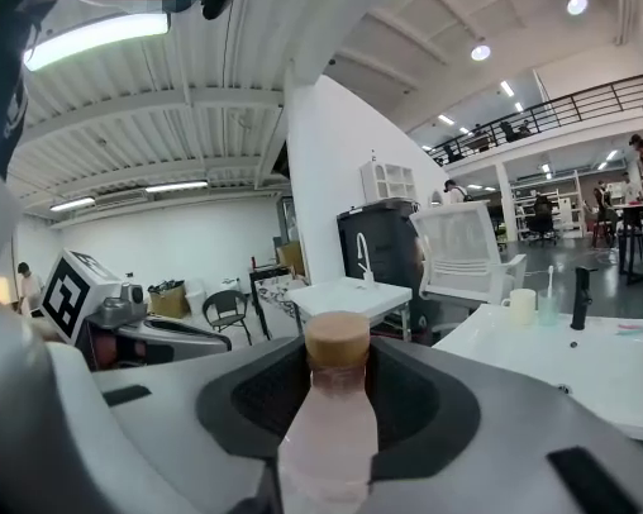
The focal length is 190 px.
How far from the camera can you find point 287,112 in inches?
62.96

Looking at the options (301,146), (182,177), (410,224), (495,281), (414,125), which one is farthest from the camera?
(414,125)

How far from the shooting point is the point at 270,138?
240.6 centimetres

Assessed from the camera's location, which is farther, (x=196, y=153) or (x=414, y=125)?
(x=414, y=125)

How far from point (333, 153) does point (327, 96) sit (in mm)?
1075

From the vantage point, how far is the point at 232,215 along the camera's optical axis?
14.392 ft

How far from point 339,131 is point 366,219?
1.94 m

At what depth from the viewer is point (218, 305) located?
229.6cm

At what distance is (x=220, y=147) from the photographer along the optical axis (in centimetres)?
272.9

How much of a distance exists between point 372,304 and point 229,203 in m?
4.56

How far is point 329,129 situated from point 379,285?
2.41 m

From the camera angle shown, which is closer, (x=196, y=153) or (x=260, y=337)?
(x=260, y=337)

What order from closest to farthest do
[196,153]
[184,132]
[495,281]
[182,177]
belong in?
1. [495,281]
2. [184,132]
3. [196,153]
4. [182,177]

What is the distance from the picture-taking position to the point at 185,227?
3.95 meters

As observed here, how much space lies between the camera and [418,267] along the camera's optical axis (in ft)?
4.30

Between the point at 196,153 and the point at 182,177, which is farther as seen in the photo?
the point at 182,177

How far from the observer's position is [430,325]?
1.34 m

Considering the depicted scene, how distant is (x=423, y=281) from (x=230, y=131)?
309.0 centimetres

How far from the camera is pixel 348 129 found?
2573mm

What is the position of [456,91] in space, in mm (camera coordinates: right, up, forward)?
(3694, 4667, 3459)

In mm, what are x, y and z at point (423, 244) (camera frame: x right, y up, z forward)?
(615, 69, 1053)

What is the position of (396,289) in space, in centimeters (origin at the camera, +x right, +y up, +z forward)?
(40.3, -17.9, 97.5)

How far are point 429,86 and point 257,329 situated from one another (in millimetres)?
7613
